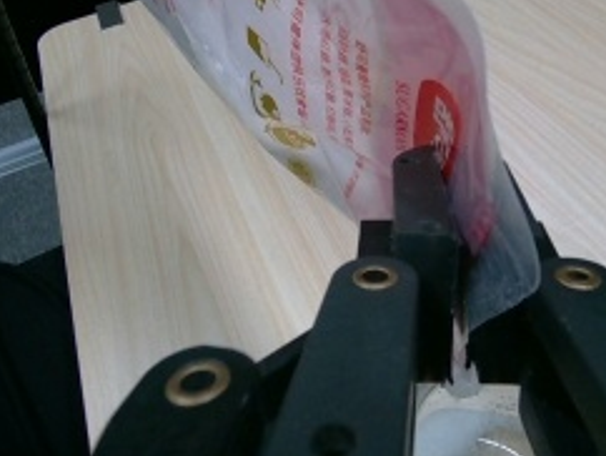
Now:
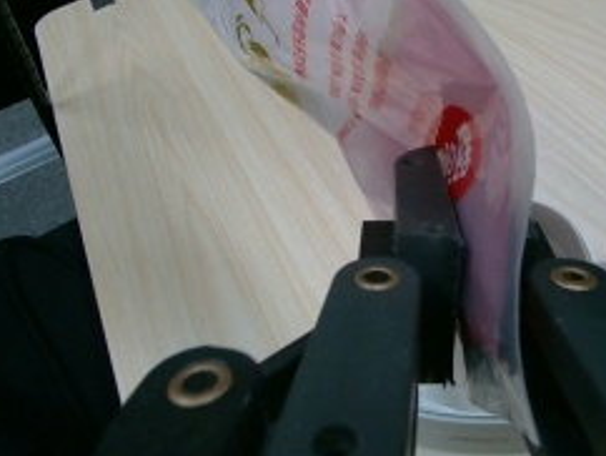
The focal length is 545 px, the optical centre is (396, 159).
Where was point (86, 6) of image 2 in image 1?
[93, 23]
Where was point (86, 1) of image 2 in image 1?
[93, 18]
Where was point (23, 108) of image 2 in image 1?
[16, 107]
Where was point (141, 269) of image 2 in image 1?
[129, 323]
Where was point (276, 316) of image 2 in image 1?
hidden
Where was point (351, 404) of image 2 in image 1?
on the gripper
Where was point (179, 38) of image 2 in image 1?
[187, 68]
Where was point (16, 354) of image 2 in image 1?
out of view
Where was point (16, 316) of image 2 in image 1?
out of view
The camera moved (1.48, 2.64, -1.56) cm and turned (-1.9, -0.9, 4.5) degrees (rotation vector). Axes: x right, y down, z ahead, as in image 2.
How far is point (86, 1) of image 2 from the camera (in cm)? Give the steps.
In image 1: (93, 18)
Lens distortion: small
Corrected for the turn = (93, 18) rotated by (1.9, 0.9, -4.5) degrees = (91, 24)
Parallax in y = 24 - 1 = 23 px
Pixels from centre = 24 - 159 = -135 px
Depth = (focal length × move down - pixels from centre × move ahead) / parallax = (545 × 2.64 - (-135) × (-1.56)) / 23 = (1438.8 - 210.6) / 23 = 1228.2 / 23 = 53.4 cm
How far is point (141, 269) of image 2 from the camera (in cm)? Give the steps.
In image 1: (129, 323)
Lens distortion: small
Corrected for the turn = (129, 323) rotated by (1.9, 0.9, -4.5) degrees = (155, 322)
Parallax in y = 322 - 269 = 53 px
Pixels from centre = 322 - 159 = 163 px
Depth = (focal length × move down - pixels from centre × move ahead) / parallax = (545 × 2.64 - 163 × (-1.56)) / 53 = (1438.8 - (-254.28)) / 53 = 1693.08 / 53 = 31.9 cm
